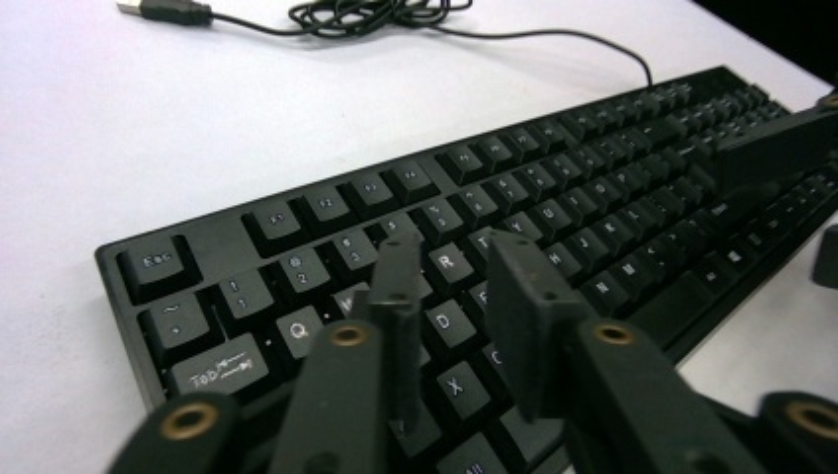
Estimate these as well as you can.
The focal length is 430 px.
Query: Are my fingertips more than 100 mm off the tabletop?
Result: no
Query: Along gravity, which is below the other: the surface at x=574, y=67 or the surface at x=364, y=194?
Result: surface at x=574, y=67
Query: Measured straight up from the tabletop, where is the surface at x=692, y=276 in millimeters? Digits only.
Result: 19
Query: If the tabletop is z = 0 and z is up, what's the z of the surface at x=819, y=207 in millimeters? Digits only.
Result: 17
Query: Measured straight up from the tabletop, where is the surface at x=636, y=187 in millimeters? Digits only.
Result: 21
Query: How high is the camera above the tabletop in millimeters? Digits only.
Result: 144
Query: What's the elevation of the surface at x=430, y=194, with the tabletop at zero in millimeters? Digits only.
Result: 20
